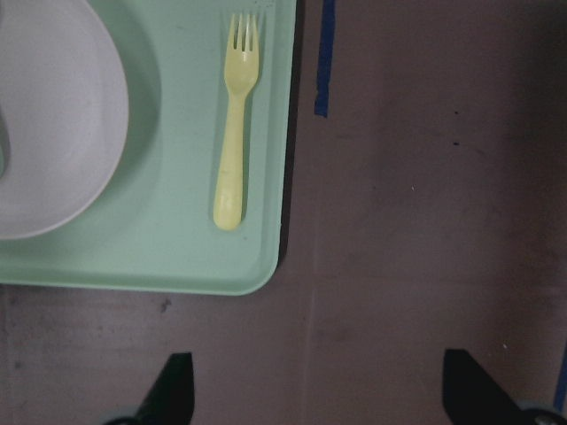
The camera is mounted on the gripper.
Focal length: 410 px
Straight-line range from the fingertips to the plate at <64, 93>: 27.5 centimetres.
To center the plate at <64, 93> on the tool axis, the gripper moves 17.9 centimetres left and 13.0 centimetres up.
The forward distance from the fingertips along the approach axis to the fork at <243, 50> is 16.6 centimetres.
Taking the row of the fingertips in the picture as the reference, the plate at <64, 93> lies above it.
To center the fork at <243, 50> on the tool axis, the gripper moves 4.4 centimetres left and 16.1 centimetres up.
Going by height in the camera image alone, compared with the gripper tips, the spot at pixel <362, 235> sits higher.
